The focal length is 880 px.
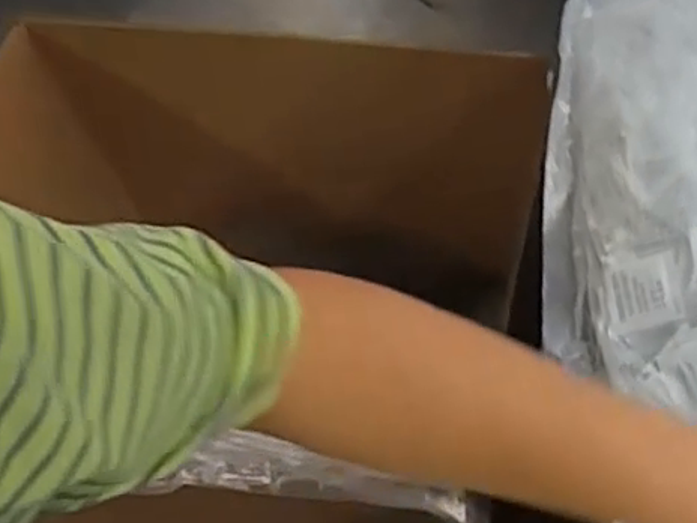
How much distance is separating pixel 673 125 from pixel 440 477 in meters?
0.28

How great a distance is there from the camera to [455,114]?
1015 mm

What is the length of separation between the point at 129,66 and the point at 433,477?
2.799ft

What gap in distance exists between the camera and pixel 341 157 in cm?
109.4

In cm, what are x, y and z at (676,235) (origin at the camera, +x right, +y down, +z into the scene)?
(18.0, -1.4, 46.0)

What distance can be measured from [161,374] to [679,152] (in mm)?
333

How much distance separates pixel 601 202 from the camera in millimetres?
510

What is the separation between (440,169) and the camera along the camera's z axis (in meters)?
1.05

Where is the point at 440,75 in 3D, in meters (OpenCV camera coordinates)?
(0.108, -0.206, 0.986)

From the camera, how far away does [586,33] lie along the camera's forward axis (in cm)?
58.3

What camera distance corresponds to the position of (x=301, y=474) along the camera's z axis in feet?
2.06

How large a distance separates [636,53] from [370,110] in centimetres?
52.7

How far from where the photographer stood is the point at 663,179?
1.592ft

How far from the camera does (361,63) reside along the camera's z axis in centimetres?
100.8

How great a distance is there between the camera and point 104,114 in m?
1.13

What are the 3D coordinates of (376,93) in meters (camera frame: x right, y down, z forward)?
(0.039, -0.192, 1.033)
